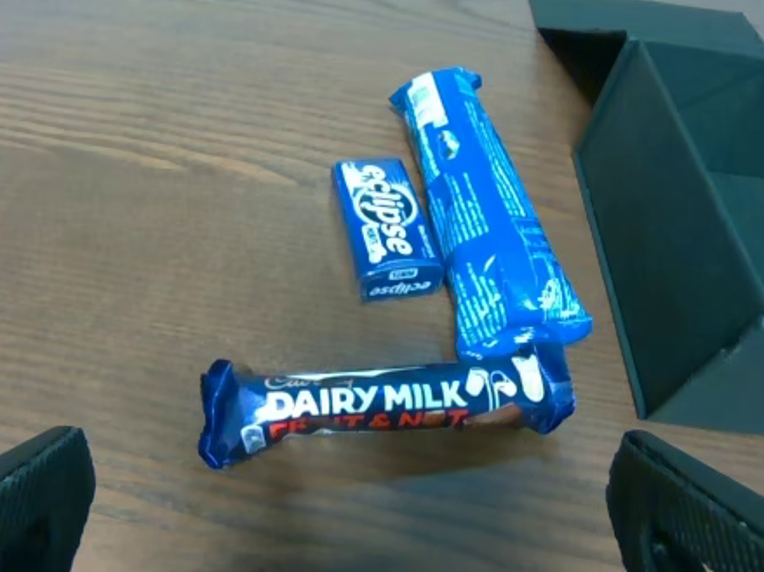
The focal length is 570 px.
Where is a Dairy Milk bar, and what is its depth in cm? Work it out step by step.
Pixel: (385, 407)
Endpoints: (203, 415), (573, 392)
Span in pixels = sqrt((573 - 203)^2 + (415 - 392)^2) = 371 px
True span ≈ 14.0 cm
Depth = focal length * true span / span in pixels = 570 * 14.0 / 371 = 21.5 cm
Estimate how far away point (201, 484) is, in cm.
20.7
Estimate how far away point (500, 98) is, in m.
0.388
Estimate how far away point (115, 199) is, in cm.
29.5
